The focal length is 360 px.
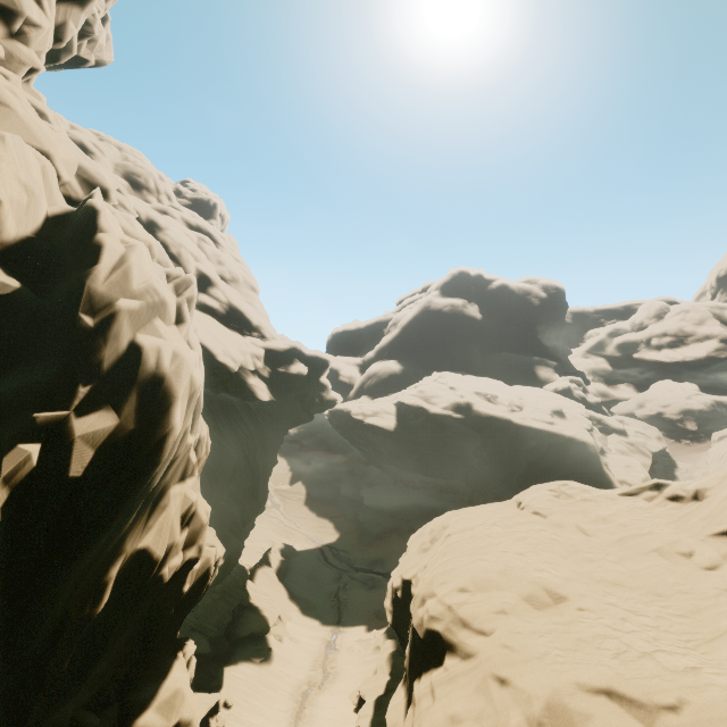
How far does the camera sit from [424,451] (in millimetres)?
46719

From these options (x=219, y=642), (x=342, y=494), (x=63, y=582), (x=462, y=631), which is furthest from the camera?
(x=342, y=494)

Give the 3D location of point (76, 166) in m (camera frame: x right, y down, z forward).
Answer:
(-7.19, -4.94, 9.11)

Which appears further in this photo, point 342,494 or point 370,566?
point 342,494

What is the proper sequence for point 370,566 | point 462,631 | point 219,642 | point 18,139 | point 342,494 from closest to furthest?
1. point 18,139
2. point 462,631
3. point 219,642
4. point 370,566
5. point 342,494

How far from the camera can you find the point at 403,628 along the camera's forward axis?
679 inches

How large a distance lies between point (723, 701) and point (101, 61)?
111 feet

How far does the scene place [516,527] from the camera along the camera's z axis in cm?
1620

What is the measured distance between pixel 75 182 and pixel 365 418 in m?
38.8

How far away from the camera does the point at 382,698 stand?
59.4ft

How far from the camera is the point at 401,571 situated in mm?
19875

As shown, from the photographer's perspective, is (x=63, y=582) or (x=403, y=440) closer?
(x=63, y=582)

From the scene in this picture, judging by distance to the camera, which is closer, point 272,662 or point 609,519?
point 609,519

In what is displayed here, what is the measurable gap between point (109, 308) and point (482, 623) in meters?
13.1

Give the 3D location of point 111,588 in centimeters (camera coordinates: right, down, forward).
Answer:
(-518, 465, 749)

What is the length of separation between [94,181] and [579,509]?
72.9ft

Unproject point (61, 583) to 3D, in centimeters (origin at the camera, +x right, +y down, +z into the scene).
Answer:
(-450, 328, 542)

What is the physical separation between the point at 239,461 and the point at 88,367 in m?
22.6

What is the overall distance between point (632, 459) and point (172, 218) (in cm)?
6000

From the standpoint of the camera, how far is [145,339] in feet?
20.5

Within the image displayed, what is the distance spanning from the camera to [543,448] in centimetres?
4184

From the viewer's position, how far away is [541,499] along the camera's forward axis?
18.0 m

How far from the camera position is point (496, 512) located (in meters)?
18.9
